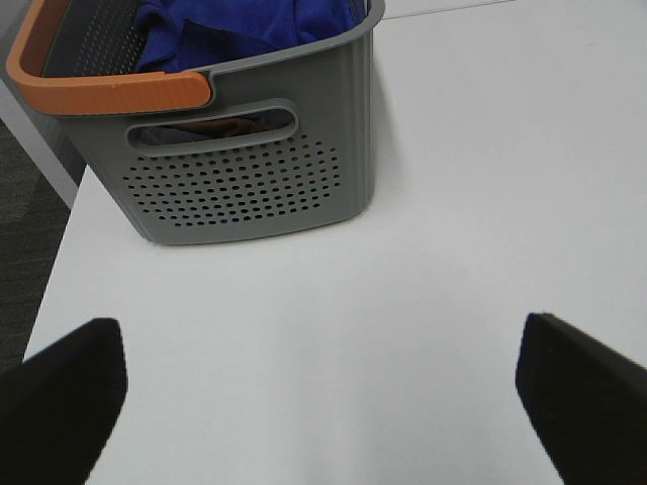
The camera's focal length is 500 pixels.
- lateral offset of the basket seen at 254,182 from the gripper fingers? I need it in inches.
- 1.9 inches to the left
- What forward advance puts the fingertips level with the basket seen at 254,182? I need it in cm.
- approx. 27.9 centimetres
